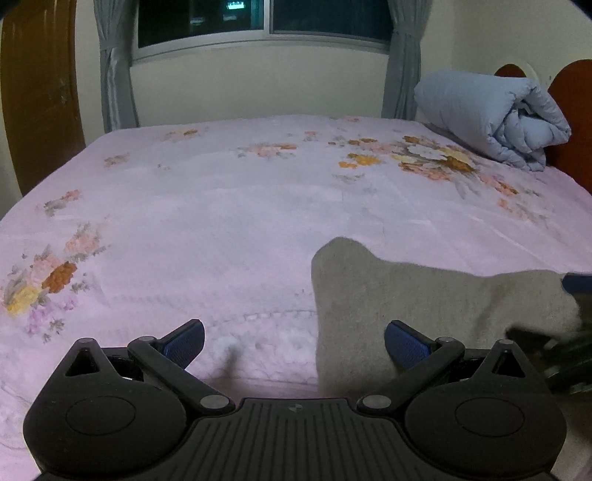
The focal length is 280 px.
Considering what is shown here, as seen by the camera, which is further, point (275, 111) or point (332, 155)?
point (275, 111)

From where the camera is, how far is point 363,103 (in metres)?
1.47

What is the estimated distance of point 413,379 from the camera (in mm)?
70

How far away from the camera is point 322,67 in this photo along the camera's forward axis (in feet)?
4.32

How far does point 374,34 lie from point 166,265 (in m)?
1.79

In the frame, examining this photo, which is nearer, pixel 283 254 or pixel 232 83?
pixel 283 254

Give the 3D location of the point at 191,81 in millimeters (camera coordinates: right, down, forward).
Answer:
(-579, -980, 1247)

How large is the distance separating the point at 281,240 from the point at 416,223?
0.19 meters

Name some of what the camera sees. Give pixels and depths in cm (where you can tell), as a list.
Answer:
- grey pants [418, 300]
- red-brown headboard [573, 121]
- rolled light-blue duvet [492, 118]: 59.6 cm
- wooden door [37, 96]
- pink floral bedsheet [229, 222]: 34.9 cm

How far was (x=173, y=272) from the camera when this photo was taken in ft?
0.90

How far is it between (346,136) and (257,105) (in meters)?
0.90

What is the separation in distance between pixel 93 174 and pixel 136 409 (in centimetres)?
76.2

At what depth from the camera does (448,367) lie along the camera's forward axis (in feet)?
0.25

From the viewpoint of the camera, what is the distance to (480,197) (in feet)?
1.45

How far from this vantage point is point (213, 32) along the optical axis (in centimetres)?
114.0

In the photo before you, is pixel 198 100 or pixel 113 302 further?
pixel 198 100

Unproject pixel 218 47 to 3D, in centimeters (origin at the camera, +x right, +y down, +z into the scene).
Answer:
(-42.3, -115.8, 116.8)

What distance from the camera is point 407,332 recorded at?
0.386ft
